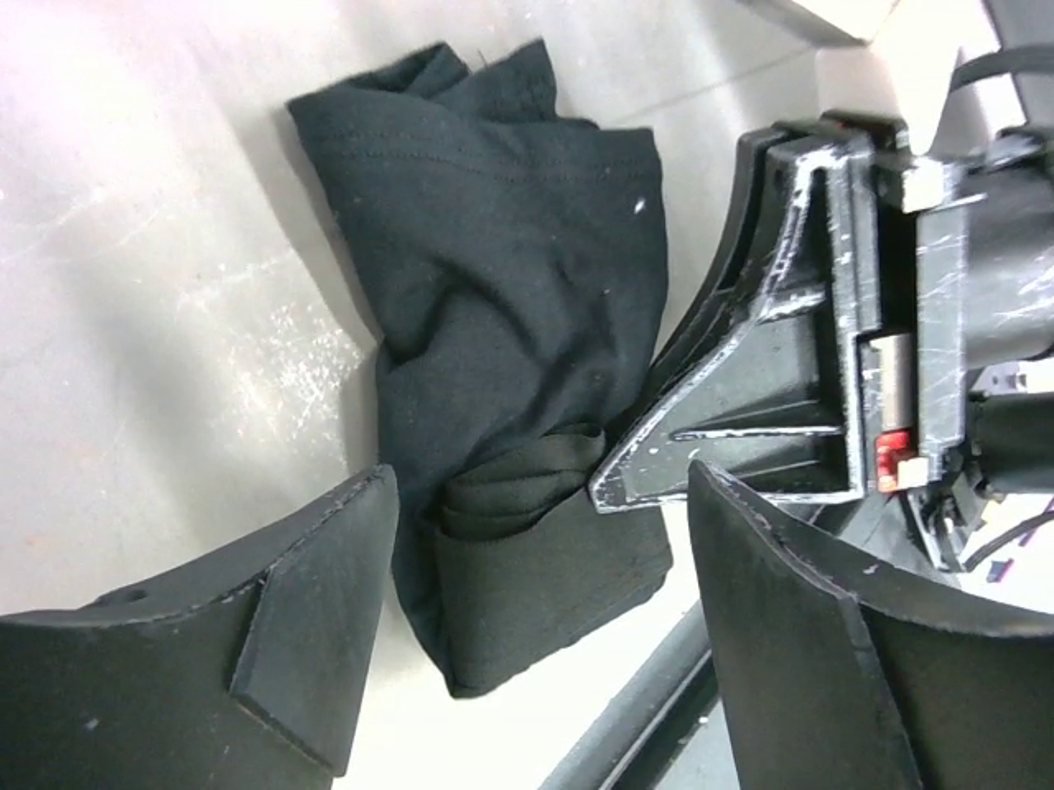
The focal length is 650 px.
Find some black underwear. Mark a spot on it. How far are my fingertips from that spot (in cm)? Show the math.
Where the fingertips would meet: at (539, 479), depth ≈ 14.9 cm
Black underwear: at (493, 280), depth ≈ 19.3 cm
Forward = object depth - fingertip depth = 19.3 - 14.9 = 4.4 cm
Right of the fingertips ≈ -1.4 cm
Down from the fingertips ≈ -5.4 cm
Total distance = sqrt(forward^2 + right^2 + down^2) = sqrt(4.4^2 + (-1.4)^2 + (-5.4)^2) = 7.1 cm
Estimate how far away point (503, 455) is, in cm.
19.4
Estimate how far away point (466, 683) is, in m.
0.179
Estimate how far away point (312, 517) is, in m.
0.108
